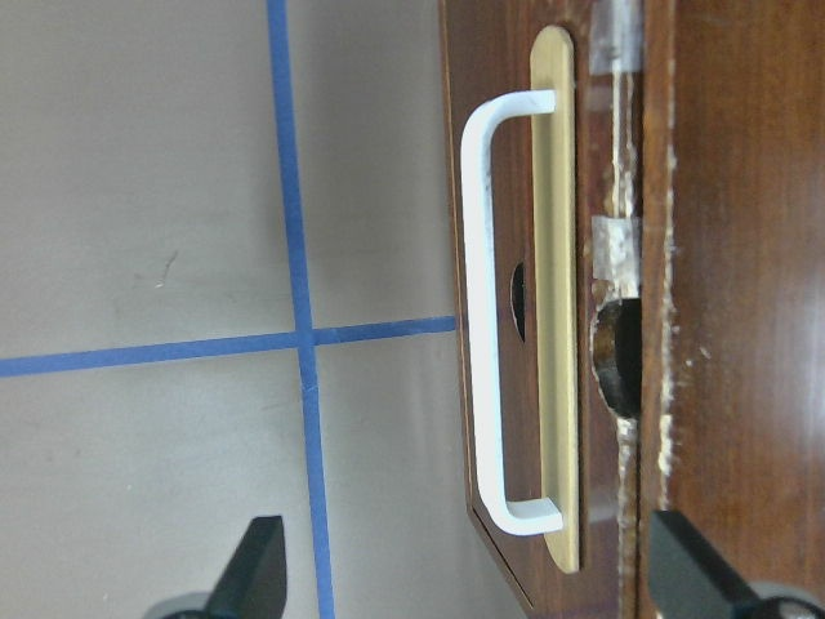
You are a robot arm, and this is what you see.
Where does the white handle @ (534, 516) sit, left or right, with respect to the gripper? right
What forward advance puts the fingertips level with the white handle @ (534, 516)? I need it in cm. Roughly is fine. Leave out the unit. 8
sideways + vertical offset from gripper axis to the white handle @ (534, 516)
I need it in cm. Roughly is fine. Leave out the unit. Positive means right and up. [3, -3]
